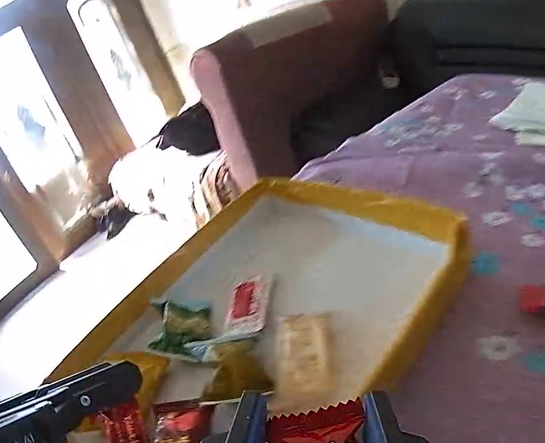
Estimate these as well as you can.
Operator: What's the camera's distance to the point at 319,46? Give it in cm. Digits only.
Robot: 149.7
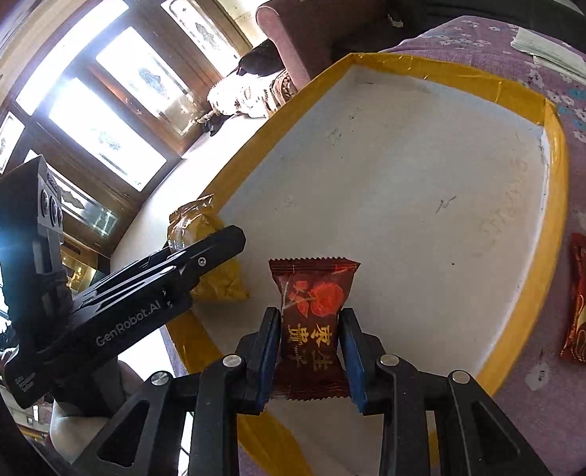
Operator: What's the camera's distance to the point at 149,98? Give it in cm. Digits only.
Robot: 208.1
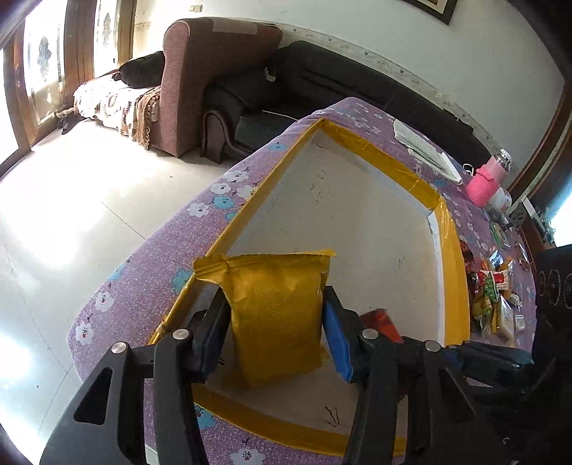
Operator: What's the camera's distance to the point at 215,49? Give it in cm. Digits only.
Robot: 85.0
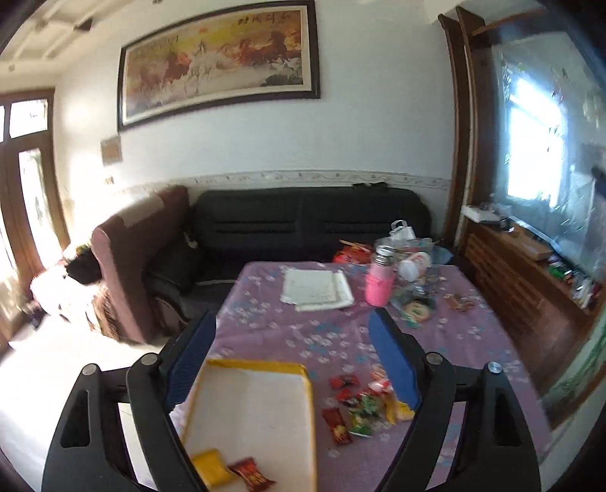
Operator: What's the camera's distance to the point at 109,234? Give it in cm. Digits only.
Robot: 97.5
